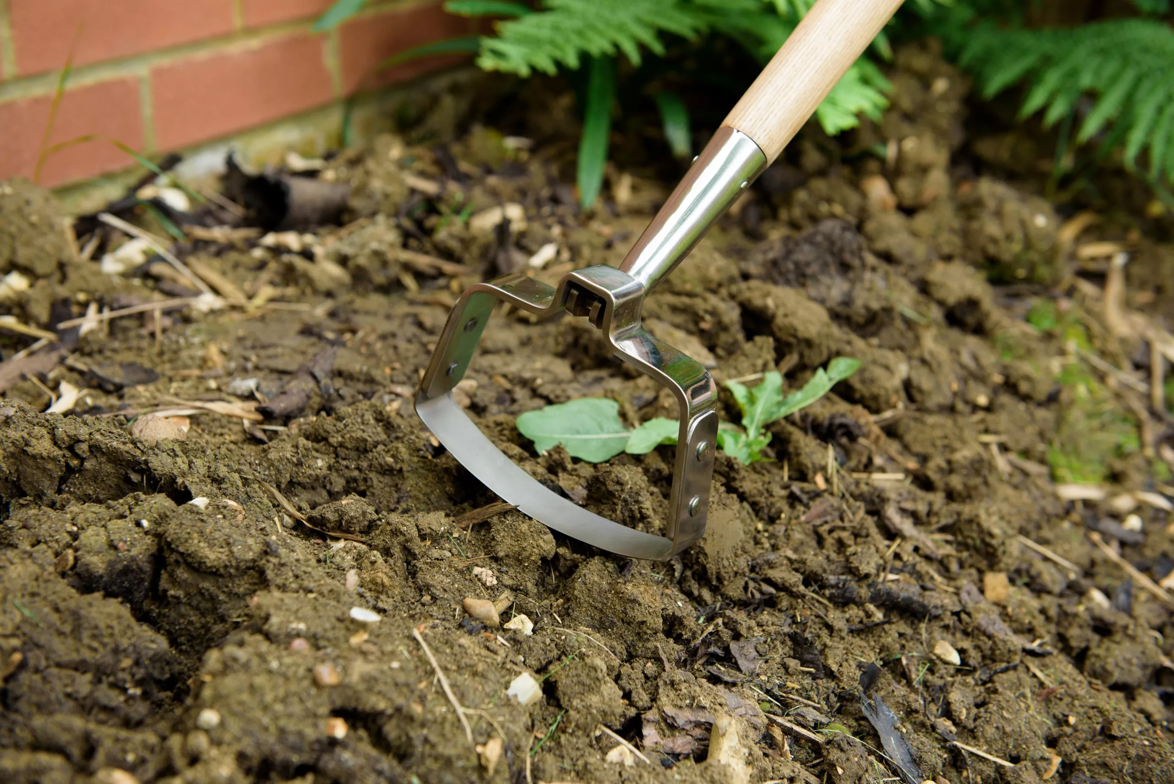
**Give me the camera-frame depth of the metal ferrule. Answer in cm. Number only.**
68.4

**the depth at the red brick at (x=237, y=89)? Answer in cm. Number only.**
101.0

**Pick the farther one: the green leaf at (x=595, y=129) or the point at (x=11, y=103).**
green leaf at (x=595, y=129)

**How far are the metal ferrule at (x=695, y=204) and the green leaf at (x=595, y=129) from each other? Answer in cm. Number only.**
40.8

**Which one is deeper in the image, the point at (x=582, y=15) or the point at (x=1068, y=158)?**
point at (x=1068, y=158)

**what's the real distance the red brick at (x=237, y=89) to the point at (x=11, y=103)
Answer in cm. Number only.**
19.1

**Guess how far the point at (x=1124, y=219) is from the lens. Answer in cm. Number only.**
120.8

